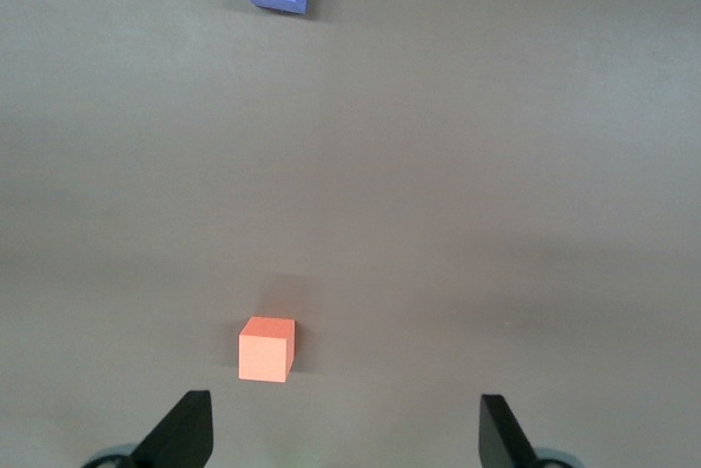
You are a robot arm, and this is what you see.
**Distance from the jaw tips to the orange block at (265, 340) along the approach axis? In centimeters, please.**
In the pointing direction, the distance still to close between the jaws and the orange block at (265, 340) is 39.8 cm.

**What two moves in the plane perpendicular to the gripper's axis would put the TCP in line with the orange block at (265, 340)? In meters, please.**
To center the orange block at (265, 340) on the tool axis, the gripper moves 0.129 m to the left and 0.117 m down.

